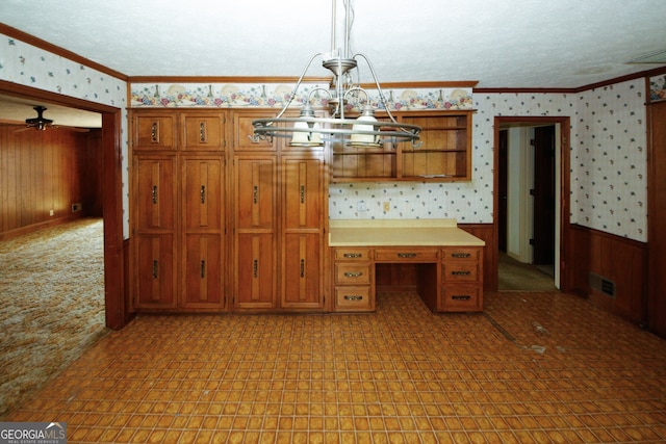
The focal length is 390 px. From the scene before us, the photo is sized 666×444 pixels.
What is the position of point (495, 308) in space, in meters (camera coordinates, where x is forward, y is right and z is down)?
(4.07, 1.71, 0.90)

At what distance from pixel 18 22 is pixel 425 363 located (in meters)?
3.54

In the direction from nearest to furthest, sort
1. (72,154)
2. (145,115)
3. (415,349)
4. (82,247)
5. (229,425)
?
(229,425)
(415,349)
(145,115)
(82,247)
(72,154)

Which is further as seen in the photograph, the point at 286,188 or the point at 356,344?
the point at 286,188

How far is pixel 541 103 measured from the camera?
4473mm

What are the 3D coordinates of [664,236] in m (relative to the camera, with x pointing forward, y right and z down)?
(3.42, 2.91, 0.13)

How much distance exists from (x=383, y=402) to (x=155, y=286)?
259cm

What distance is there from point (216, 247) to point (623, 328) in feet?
12.8

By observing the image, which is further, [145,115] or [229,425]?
[145,115]

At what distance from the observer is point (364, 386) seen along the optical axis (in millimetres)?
2629

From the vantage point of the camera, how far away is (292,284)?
12.9ft

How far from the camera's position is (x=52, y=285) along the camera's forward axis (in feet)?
15.9

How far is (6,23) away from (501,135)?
6.56 m

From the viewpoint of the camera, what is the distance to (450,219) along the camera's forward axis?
4.51 meters

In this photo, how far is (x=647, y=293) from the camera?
3584 millimetres

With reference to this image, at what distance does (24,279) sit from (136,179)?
2748mm

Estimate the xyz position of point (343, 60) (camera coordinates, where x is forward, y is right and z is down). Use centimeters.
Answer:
(154, 4, -64)

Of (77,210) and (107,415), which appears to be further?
(77,210)

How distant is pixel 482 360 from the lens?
9.73 ft

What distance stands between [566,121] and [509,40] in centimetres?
229

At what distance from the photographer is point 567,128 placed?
450cm

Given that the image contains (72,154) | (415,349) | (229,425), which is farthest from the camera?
(72,154)

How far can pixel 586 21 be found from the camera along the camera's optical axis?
7.91ft
